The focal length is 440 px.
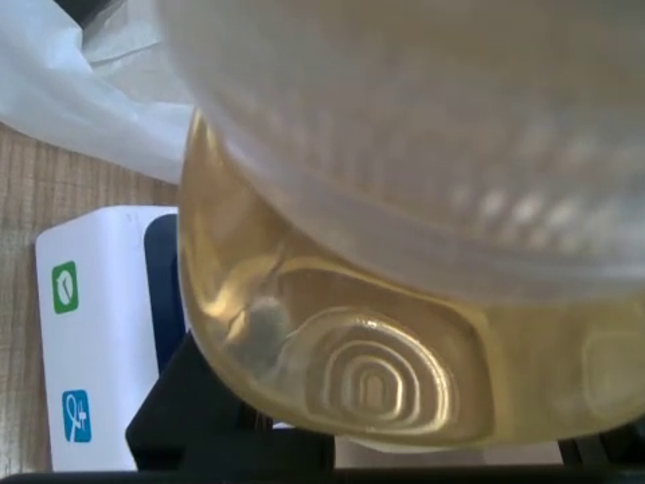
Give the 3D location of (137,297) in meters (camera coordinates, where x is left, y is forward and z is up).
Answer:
(0.064, 0.158, -0.019)

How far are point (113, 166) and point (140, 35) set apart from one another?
73 mm

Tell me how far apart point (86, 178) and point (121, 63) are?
0.062 metres

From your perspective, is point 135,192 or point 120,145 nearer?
point 120,145

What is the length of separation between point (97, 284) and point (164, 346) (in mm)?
31

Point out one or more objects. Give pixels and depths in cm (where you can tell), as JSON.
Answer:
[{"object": "bottle", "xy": [441, 363]}, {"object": "scanner", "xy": [93, 335], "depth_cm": 15.8}]

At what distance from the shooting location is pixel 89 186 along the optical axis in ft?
0.685

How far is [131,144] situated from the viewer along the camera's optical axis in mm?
168

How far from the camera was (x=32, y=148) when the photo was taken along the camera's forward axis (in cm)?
19.5

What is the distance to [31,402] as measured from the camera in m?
0.173

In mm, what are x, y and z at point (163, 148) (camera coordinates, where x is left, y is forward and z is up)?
(62, 178, 37)

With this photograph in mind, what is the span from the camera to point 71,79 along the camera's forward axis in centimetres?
14.1

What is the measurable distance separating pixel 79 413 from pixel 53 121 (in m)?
0.101

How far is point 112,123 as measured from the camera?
0.156 meters

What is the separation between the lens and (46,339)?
6.79 inches

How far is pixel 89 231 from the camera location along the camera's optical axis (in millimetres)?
163

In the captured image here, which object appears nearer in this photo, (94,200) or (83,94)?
(83,94)
